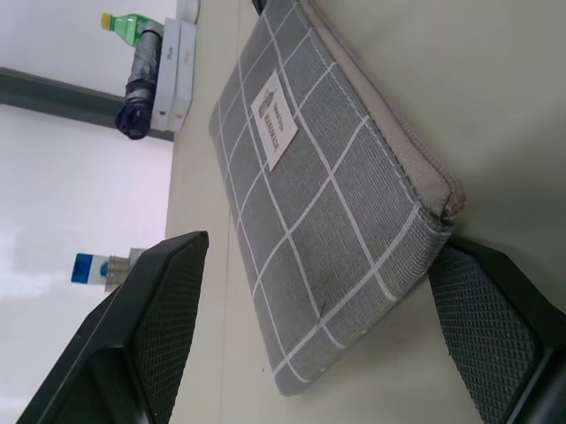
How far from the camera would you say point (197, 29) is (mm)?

607 millimetres.

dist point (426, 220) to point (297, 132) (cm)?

7.6 centimetres.

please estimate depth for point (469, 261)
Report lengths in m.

0.076 metres.

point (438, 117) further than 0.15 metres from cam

No.

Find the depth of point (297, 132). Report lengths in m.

0.143 metres.

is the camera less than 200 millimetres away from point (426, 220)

Yes.

